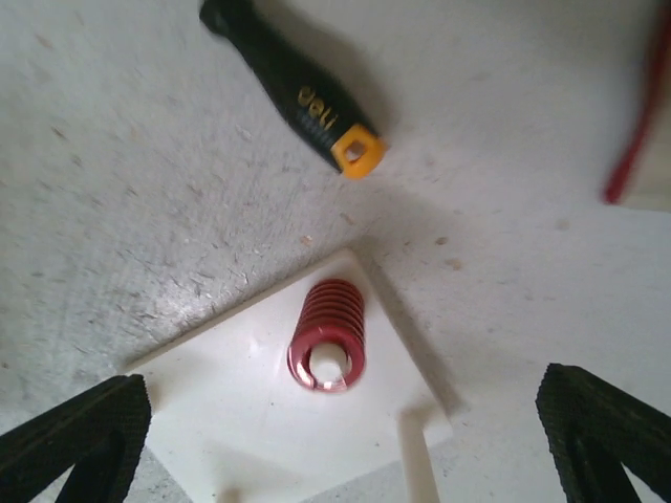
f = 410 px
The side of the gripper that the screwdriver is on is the left.
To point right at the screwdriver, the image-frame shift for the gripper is up.
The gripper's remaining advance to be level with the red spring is six centimetres.
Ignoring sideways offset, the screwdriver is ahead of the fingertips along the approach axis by ten centimetres.
